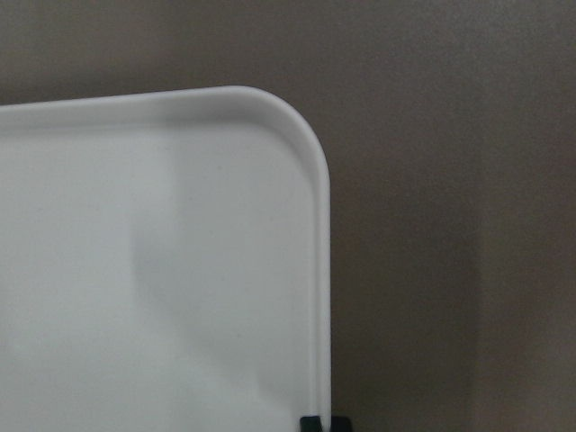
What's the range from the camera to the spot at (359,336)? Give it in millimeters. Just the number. 183
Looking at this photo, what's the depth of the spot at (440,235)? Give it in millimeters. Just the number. 173
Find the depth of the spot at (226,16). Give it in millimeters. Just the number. 189
